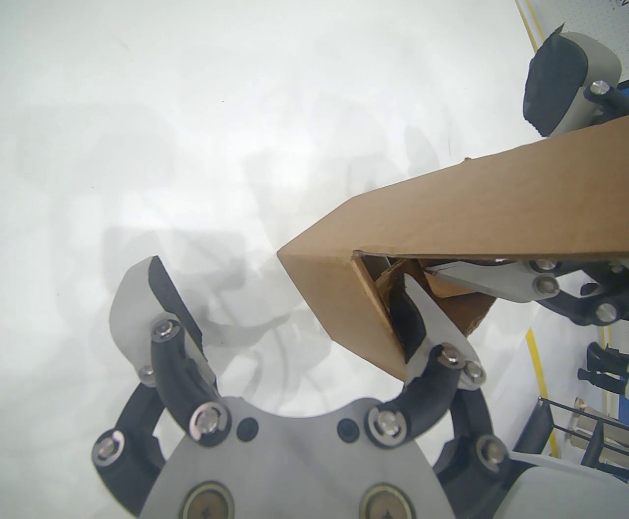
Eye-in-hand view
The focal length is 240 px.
Q1. What's the depth to the bench at (196, 98), in centimetres?
A1. ~12.8 cm

Q2. Distance of the spot at pixel (142, 279) from the lens, in centimetres?
A2. ~8.5 cm

Q3. From where this photo was taken, how far away is the spot at pixel (82, 391), in centimetres?
A3. ~10.8 cm

